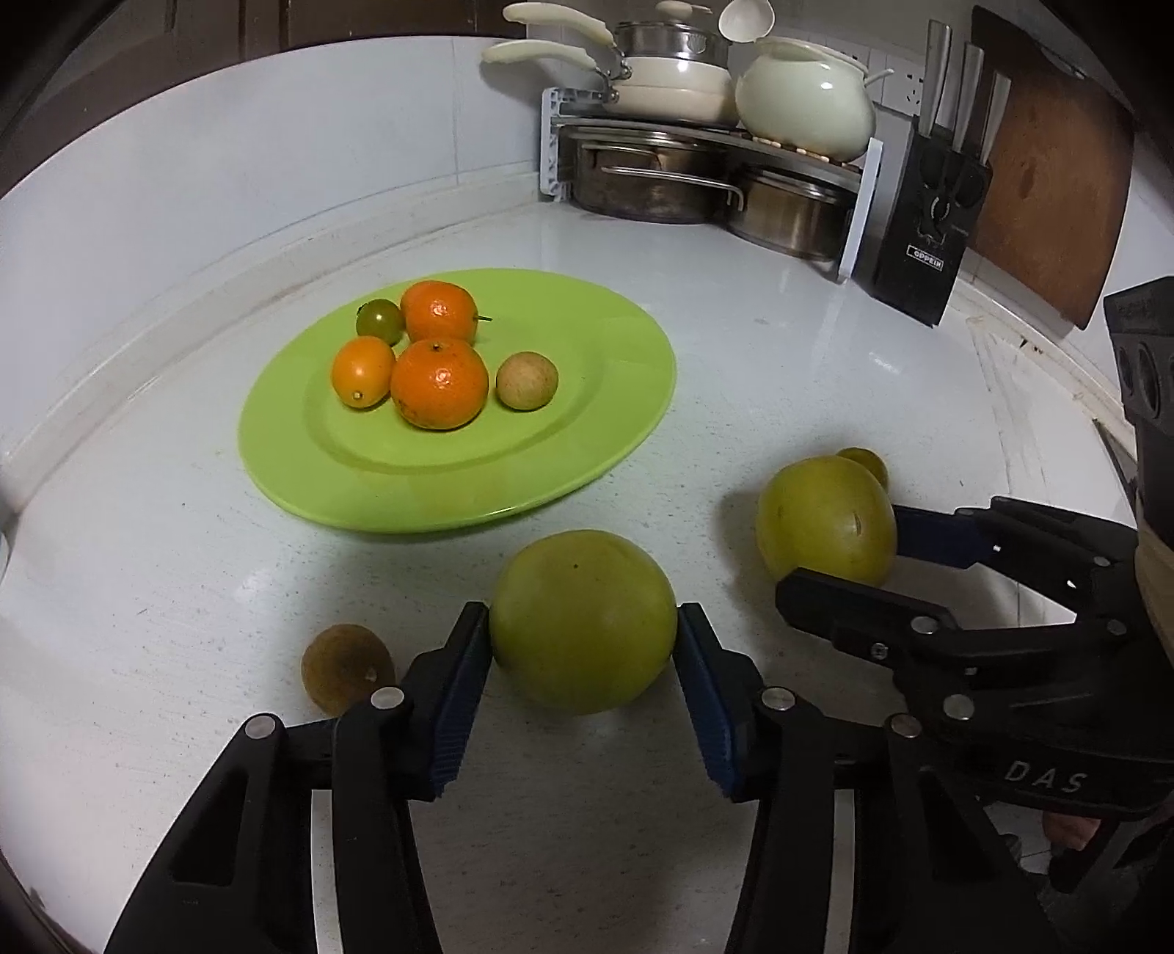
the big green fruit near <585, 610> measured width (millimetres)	45
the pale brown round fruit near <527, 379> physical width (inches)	1.1
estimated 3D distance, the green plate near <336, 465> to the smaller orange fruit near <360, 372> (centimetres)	4.6
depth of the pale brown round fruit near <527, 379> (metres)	0.185
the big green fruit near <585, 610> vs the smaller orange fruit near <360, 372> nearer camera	big green fruit
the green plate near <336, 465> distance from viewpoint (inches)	6.4
